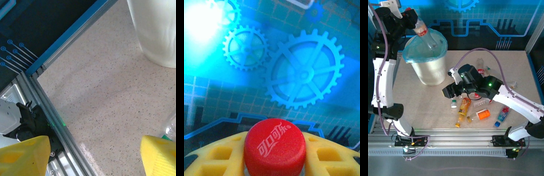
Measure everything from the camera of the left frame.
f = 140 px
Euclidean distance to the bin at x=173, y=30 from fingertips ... 267 millimetres
